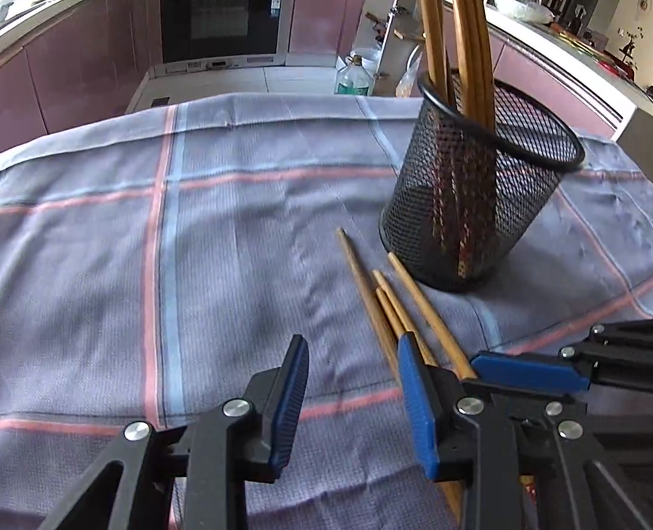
- Estimate the distance between the camera and the spot at pixel (238, 524). Use cm. Tell me briefly.
- Roughly 4.6 centimetres from the viewpoint.
- Of the two, the grey-blue checked cloth at (129, 242) and the oven at (217, 5), which is closest to the camera? Tell me briefly.
- Should be the grey-blue checked cloth.
- Between the spot at pixel (483, 284) and the spot at pixel (310, 337), which is nearer the lens? Answer in a sentence.
- The nearer one is the spot at pixel (310, 337).
